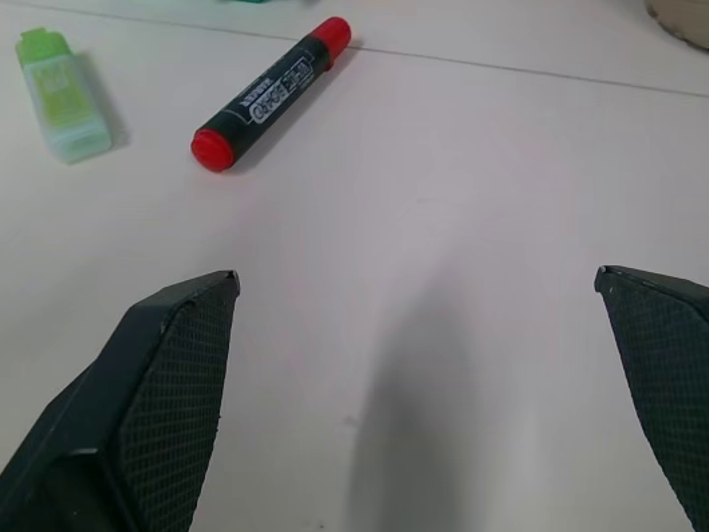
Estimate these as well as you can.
**Question:** gripper aperture needed for the red marker? Write 'null' for anything that's not in the picture.
**Answer:** The physical width of the red marker comes out to 19 millimeters.

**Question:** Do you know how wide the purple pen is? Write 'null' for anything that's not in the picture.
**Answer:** null

